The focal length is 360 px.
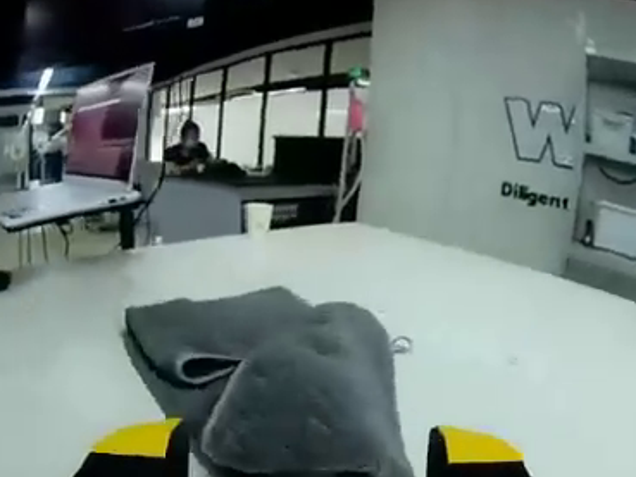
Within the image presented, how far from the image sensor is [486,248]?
2.494 m

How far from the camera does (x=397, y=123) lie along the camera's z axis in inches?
107.46

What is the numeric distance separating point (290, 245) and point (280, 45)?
13.899 feet

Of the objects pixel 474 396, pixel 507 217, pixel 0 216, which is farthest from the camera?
pixel 507 217

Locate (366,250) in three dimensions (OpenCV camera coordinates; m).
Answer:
(0.119, 0.029, 0.893)

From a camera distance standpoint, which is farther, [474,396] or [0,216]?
[0,216]

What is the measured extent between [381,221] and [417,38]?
1.536m

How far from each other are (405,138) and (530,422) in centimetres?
266.3

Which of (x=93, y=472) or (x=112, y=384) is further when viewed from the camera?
(x=112, y=384)

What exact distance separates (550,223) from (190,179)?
2.633 meters

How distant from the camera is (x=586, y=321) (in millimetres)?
540

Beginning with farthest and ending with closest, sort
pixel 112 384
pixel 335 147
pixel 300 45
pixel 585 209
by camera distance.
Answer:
pixel 300 45
pixel 335 147
pixel 585 209
pixel 112 384

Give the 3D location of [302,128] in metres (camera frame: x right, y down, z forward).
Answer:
(-0.173, -1.320, 4.228)

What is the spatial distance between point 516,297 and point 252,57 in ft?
16.389

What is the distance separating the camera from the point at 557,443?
0.243 meters

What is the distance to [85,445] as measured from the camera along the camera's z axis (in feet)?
0.664

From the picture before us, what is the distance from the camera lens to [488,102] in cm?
233.9

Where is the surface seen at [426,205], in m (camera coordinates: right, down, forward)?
(0.831, -0.256, 2.706)

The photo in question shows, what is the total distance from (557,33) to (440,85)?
1.055 metres

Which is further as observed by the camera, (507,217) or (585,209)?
(507,217)

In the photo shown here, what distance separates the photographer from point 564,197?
2.087 metres

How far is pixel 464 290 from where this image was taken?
2.161 ft

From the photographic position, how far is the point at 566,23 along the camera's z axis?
6.015 ft
